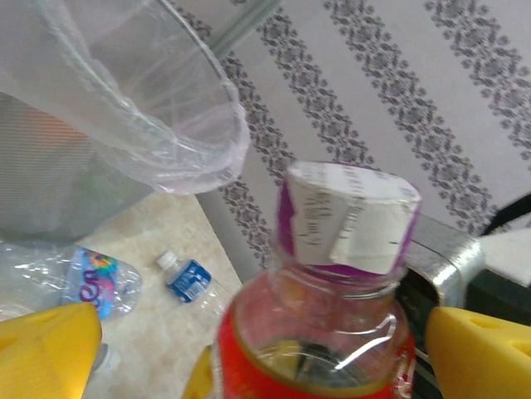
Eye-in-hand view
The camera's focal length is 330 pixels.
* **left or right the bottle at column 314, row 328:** Right.
